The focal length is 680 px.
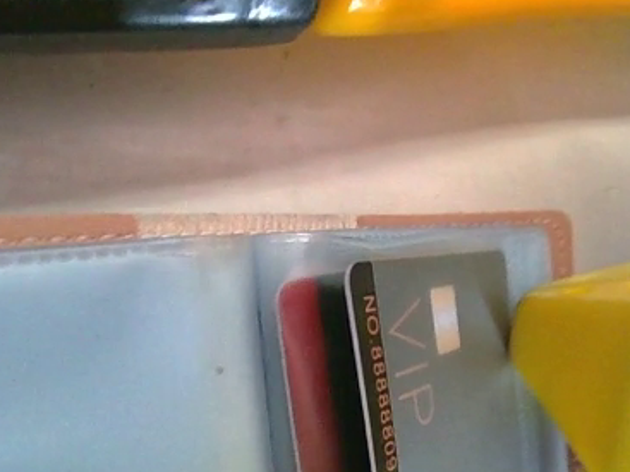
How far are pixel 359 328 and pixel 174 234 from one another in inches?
1.38

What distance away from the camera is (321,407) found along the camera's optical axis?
0.317 feet

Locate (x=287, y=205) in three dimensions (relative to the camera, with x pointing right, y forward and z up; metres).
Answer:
(-0.005, 0.120, 0.005)

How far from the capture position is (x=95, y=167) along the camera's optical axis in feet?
0.352

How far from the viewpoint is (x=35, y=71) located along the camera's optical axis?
0.343 feet

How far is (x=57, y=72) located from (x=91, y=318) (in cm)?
4.0

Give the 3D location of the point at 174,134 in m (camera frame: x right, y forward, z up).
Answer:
(-0.022, 0.112, 0.016)

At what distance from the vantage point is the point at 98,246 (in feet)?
0.303

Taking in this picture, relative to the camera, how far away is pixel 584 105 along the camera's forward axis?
15.2 centimetres

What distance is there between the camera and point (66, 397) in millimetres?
85

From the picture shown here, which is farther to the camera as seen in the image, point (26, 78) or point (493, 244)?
point (493, 244)

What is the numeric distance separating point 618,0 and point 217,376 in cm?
8.8

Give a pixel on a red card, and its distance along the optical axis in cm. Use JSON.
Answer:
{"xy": [313, 395], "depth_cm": 9.6}

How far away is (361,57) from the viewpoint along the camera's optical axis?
5.02 inches

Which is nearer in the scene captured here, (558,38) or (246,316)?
(246,316)

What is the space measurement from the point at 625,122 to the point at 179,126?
10.6 cm

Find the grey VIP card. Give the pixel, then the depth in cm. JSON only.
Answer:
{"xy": [440, 376], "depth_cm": 10.8}

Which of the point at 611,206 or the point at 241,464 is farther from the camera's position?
the point at 611,206

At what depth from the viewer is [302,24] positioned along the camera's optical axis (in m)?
0.087
